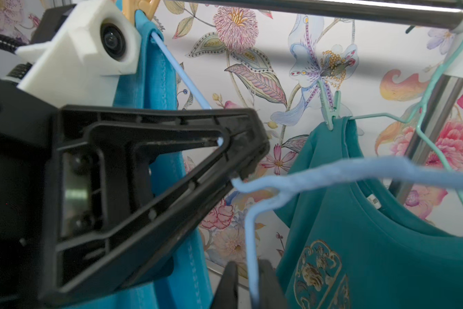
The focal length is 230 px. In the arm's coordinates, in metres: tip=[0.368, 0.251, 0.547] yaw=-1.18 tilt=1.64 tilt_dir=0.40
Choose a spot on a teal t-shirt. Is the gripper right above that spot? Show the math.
Teal t-shirt: at (395, 289)
Spot straight below the gripper: (247, 275)
Gap right in the picture ≈ 0.143 m
Gap up in the picture ≈ 0.075 m (measured parallel to the ground, though from here the point appears below the landing spot)
Picture right, in the arm's axes = (cos(yaw), sin(yaw)) = (cos(-1.18), sin(-1.18)) = (0.381, -0.925)
Picture up, in the arm's axes = (-sin(yaw), cos(yaw)) = (0.925, 0.381)
Move = gap right · picture right + gap up · picture up = 0.143 · (0.381, -0.925) + 0.075 · (0.925, 0.381) = (0.124, -0.104) m
Target = tip + move = (0.368, 0.251) + (0.124, -0.104) = (0.492, 0.147) m
Distance to move = √(0.124² + (-0.104)²) = 0.162 m
Lined up (within 0.02 m)? 0.162 ≥ 0.02, so no
